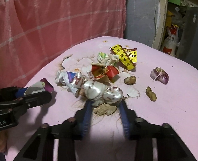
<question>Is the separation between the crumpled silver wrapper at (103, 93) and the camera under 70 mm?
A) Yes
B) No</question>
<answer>B) No</answer>
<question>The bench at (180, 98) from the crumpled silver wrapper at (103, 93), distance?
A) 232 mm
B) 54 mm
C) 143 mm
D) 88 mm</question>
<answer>C) 143 mm</answer>
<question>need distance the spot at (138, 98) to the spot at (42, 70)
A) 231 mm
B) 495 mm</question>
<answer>A) 231 mm</answer>
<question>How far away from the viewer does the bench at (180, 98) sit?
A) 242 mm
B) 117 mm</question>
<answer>B) 117 mm</answer>
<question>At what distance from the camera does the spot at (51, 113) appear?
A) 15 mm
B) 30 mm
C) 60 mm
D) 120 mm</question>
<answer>D) 120 mm</answer>
